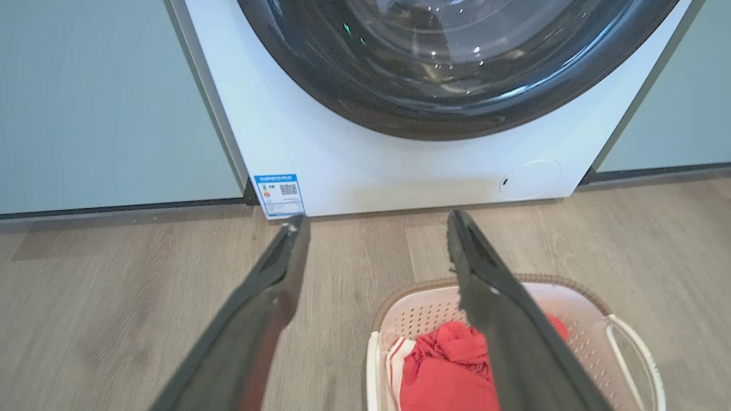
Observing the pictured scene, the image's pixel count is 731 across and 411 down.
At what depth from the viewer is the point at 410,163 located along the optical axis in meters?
0.559

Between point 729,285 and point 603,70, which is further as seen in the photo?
point 729,285

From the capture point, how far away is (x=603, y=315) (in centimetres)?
39.9

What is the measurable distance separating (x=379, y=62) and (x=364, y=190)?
248 millimetres

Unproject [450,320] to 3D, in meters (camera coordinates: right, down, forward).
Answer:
(0.120, 0.161, 0.496)

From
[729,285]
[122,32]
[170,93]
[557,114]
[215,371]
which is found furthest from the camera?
[729,285]

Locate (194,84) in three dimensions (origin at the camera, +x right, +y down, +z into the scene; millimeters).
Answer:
(-211, -150, 434)

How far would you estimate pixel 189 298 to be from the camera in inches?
23.85

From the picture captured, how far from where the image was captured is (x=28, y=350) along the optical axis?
0.564 metres

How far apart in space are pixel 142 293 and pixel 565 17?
2.449ft

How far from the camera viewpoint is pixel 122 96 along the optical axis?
0.442m

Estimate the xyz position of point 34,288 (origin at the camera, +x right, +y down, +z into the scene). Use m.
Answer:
(-0.573, 0.143, 0.628)

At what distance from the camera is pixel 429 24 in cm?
39.5

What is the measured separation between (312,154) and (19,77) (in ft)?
1.180

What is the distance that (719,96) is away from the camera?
0.521 m

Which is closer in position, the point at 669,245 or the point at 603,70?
the point at 603,70

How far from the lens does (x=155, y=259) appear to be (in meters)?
0.653

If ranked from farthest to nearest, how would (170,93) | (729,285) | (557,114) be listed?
1. (729,285)
2. (557,114)
3. (170,93)

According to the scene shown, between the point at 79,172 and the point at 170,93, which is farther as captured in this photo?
the point at 79,172

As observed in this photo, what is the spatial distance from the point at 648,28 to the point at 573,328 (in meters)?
0.375

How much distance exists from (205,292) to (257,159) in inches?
9.95

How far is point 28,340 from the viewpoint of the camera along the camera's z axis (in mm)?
573

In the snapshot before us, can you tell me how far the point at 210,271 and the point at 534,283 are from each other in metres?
0.522
